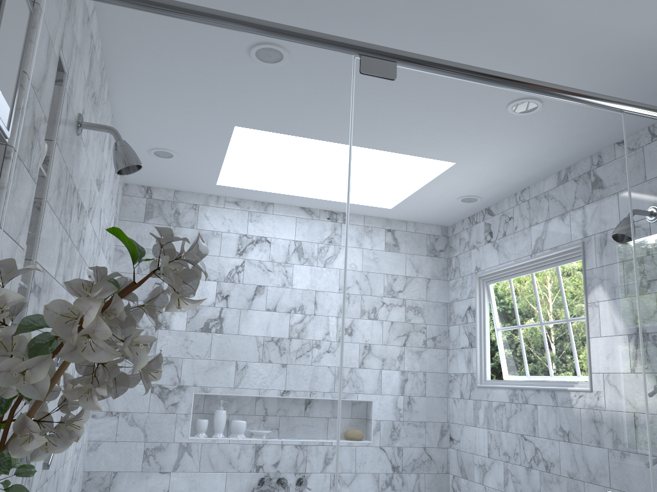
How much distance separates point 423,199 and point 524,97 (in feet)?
4.77

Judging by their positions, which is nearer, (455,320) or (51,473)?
(51,473)

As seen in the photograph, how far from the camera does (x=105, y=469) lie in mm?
4890

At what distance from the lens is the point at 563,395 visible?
4558 mm

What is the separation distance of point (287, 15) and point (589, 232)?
436 centimetres

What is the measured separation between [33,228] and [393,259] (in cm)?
355

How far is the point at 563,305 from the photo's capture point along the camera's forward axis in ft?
17.0

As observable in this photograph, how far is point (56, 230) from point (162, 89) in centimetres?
192

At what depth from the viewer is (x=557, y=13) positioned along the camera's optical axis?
1768mm

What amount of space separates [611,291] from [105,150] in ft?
16.0

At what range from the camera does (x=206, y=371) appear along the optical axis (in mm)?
5436

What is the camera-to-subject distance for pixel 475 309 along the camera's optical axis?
570 centimetres

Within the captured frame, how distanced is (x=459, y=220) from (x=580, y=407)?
2.61 meters

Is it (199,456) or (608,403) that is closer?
(608,403)

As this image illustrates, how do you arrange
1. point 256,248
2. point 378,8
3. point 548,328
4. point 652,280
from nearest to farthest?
point 378,8, point 652,280, point 548,328, point 256,248

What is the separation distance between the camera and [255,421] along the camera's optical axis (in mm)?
5257

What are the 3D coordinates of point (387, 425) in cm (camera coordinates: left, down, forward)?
(-54, 164, 521)

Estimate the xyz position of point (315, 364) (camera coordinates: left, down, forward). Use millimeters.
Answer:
(128, 1151, 5532)

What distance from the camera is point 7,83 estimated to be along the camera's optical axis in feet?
2.93

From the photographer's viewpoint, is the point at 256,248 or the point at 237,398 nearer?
the point at 237,398

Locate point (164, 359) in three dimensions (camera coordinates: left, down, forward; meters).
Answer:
(1.58, 1.09, 5.49)

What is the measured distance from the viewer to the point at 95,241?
210 inches

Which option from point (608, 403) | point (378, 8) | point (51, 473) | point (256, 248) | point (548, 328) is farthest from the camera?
point (256, 248)
